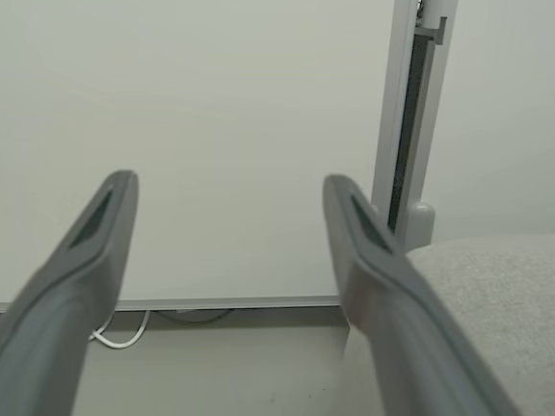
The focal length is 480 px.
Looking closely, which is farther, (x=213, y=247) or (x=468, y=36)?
(x=213, y=247)

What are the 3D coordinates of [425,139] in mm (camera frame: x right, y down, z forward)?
(203, -96, 664)

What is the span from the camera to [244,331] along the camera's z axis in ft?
2.67

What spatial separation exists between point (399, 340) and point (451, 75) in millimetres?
619

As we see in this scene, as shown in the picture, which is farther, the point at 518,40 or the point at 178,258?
the point at 178,258

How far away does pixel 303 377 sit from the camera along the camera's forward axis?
2.432ft

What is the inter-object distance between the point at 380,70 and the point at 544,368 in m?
0.42

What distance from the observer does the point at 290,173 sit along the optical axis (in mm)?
666

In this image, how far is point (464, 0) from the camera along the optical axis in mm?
576

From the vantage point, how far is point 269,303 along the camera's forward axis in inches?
30.51

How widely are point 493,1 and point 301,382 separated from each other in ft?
1.92

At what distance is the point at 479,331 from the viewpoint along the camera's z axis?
1.091 ft

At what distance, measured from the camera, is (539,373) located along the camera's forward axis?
293mm

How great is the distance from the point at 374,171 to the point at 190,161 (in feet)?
0.85

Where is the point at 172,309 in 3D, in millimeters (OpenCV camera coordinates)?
(-169, 163, 762)

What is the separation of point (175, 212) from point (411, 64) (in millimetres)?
381

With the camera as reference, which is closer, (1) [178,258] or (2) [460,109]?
(2) [460,109]

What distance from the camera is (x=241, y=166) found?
2.135 ft

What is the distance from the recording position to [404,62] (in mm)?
607

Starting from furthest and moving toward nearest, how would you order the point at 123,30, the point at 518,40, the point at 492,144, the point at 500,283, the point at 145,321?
1. the point at 145,321
2. the point at 492,144
3. the point at 518,40
4. the point at 123,30
5. the point at 500,283

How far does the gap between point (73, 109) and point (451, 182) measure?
537 mm

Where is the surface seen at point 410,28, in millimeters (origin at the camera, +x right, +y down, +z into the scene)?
(167, -226, 588)

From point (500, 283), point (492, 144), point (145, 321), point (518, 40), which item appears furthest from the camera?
point (145, 321)
